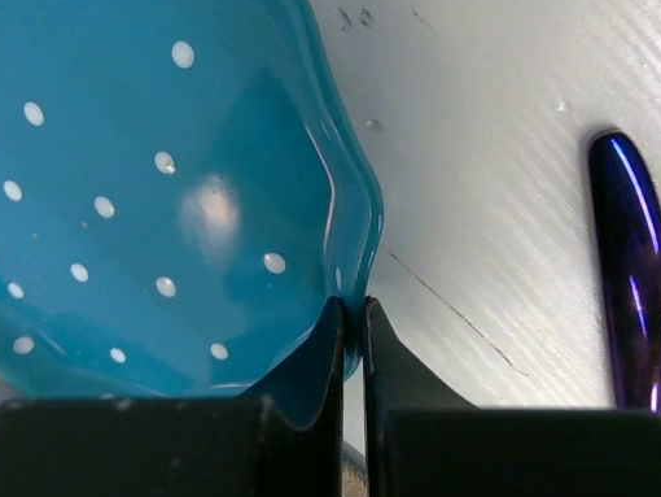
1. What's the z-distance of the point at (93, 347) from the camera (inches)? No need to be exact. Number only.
8
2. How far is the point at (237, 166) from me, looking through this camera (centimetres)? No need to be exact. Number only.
16
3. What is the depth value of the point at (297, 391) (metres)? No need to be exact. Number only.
0.08
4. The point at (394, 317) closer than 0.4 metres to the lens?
Yes
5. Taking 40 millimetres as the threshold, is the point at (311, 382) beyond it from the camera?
Yes
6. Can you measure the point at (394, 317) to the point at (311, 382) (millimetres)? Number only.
82
